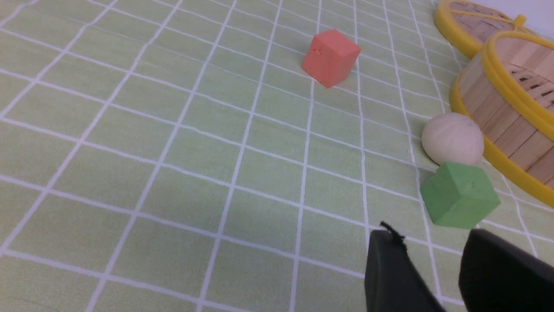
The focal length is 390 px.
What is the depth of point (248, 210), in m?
0.245
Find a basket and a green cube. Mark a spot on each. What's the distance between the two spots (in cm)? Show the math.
Basket: pixel (503, 87), depth ≈ 35.3 cm
Green cube: pixel (458, 194), depth ≈ 26.9 cm
Gap across the image ≈ 11.8 cm
Depth gap = 35.3 − 26.9 = 8.4 cm
Total distance = √(gap across the image² + depth gap²) = √(11.8² + 8.4²) = 14.5 cm
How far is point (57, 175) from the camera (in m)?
0.221
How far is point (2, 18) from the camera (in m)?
0.290
